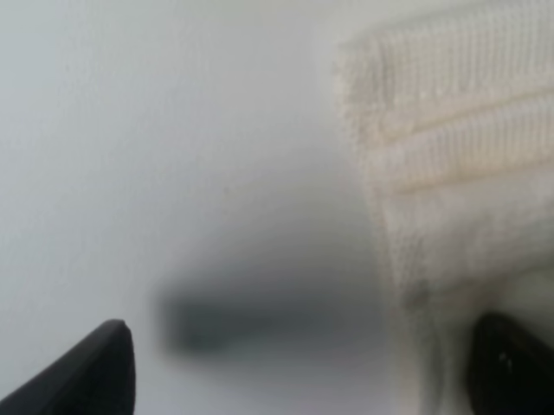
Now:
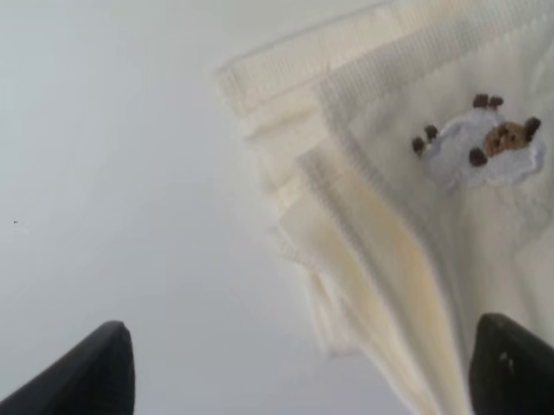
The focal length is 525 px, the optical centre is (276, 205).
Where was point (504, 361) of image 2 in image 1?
on the gripper
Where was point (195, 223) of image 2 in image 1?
[142, 277]
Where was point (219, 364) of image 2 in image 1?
out of view
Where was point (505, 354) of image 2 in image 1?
on the gripper
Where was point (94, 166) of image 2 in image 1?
out of view
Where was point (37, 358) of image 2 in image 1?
out of view
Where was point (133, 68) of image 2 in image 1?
out of view
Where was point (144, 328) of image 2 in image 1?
out of view
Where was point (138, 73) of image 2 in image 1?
out of view
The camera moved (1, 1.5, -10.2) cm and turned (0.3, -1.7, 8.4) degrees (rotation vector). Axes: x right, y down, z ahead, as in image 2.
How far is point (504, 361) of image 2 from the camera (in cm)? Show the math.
In image 1: it moves with the camera, so can't triangulate
Estimated depth ~ 9.7 cm
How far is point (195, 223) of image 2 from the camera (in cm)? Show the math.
In image 1: (142, 277)
Lens distortion: small
Without the rotation = (142, 277) rotated by (-0.3, 1.7, -8.4) degrees = (170, 297)
Disparity in y = 297 - 223 = 74 px
Pixels from centre = 297 - 205 = 92 px
Depth = (focal length * move down - pixels from centre * move ahead) / disparity = (525 * 1.5 - 92 * (-10.2)) / 74 = (787.5 - (-938.4)) / 74 = 1725.9 / 74 = 23.3 cm
